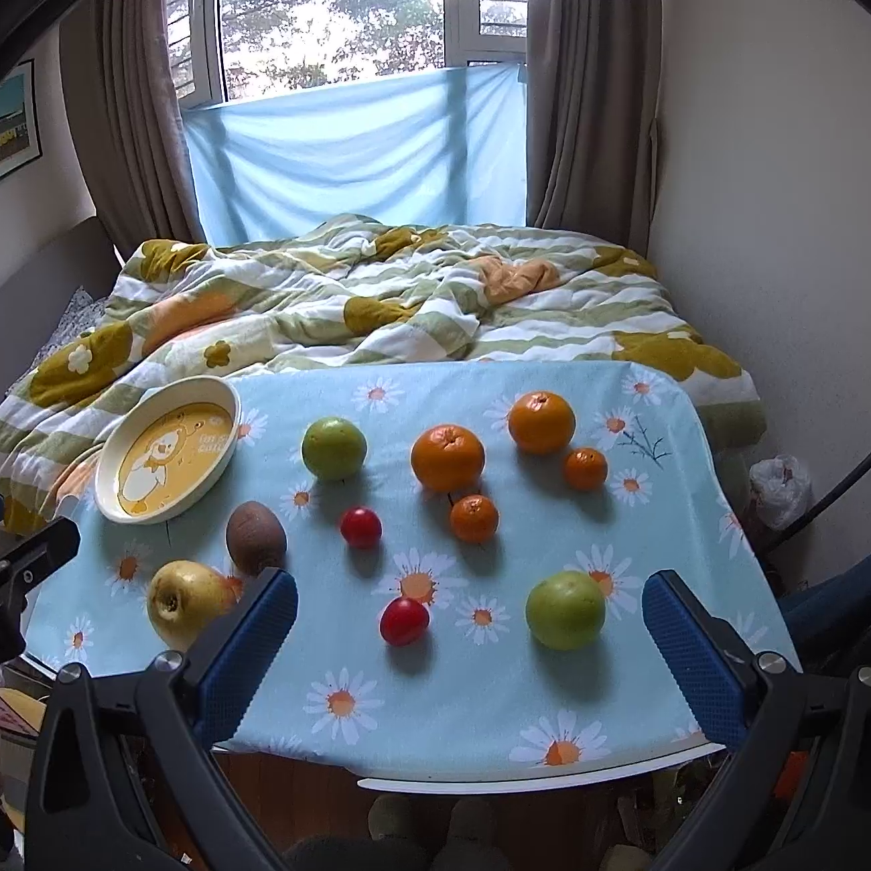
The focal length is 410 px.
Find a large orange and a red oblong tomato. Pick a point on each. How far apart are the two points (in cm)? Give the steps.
Large orange: at (449, 455), depth ≈ 31.3 cm
Red oblong tomato: at (404, 621), depth ≈ 24.9 cm
Difference in the image plane ≈ 11.1 cm
Depth difference = 31.3 - 24.9 = 6.4 cm
Total distance = √(difference in the image plane² + depth difference²) = √(11.1² + 6.4²) = 12.8 cm
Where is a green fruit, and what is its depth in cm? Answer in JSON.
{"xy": [564, 606], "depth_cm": 23.3}
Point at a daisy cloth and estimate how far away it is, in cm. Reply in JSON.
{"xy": [471, 703], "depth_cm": 23.3}
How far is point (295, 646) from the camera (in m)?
0.26
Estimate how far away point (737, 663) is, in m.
0.07
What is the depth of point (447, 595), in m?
0.28
